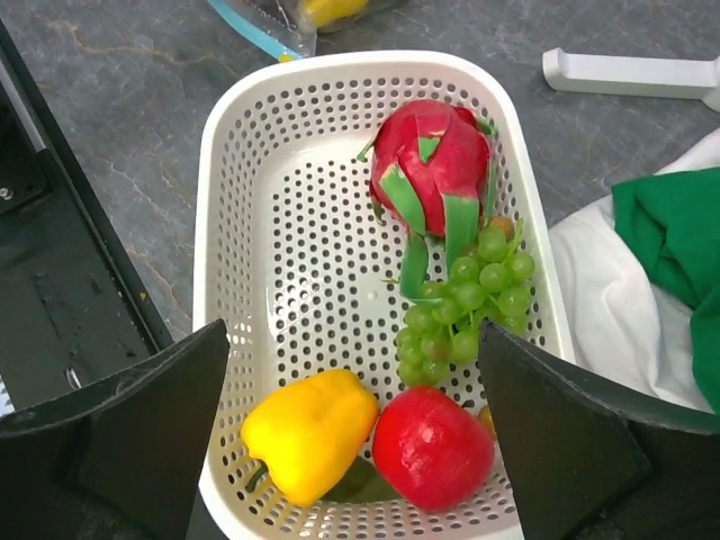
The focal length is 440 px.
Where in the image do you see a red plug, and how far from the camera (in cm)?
Red plug not found.
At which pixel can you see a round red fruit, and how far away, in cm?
(433,449), 27.4 centimeters
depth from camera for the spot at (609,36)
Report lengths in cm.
45.6
